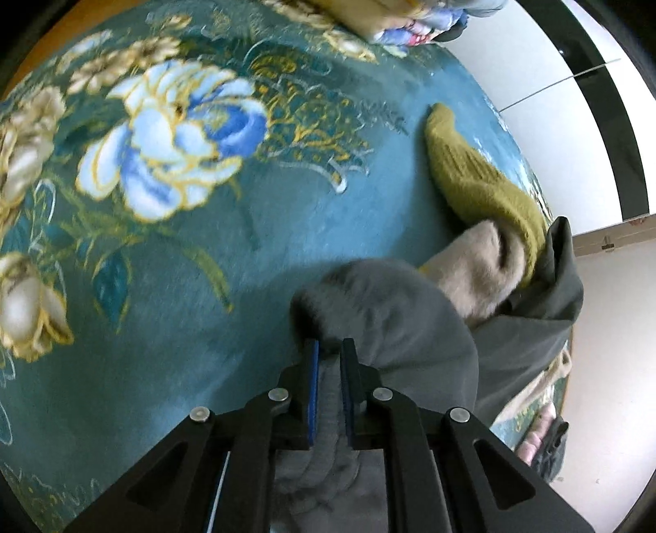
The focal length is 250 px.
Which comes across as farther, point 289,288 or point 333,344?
point 289,288

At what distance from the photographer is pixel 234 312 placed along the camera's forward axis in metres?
0.176

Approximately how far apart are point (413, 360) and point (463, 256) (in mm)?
132

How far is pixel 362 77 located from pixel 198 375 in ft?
1.415

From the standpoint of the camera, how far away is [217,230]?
17.7 cm

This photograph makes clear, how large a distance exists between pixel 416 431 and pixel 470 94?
94.9 centimetres

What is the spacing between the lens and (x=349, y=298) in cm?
16.0

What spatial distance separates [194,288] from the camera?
0.165 meters

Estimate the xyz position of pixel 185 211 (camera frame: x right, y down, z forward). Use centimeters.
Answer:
(-10.8, -5.3, 16.6)

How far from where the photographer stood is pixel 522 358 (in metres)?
0.212

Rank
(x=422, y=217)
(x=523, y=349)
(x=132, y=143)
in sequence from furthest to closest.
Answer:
(x=422, y=217), (x=523, y=349), (x=132, y=143)

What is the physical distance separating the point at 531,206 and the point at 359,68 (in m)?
0.329

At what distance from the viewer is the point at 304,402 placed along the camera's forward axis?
0.074 meters

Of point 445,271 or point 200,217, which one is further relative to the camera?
point 445,271

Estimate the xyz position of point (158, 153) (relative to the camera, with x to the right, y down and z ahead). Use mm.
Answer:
(-140, -106, 156)

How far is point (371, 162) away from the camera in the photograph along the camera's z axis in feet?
0.864

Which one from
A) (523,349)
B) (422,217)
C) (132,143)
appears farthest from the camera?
(422,217)

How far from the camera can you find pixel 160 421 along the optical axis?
5.24 inches

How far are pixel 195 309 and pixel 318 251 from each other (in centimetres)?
11.1

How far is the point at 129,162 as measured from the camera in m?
0.143

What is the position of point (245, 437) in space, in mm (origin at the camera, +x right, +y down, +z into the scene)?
(-21, 41, 54)

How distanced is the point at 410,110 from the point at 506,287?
0.314 meters

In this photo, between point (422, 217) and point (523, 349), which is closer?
point (523, 349)
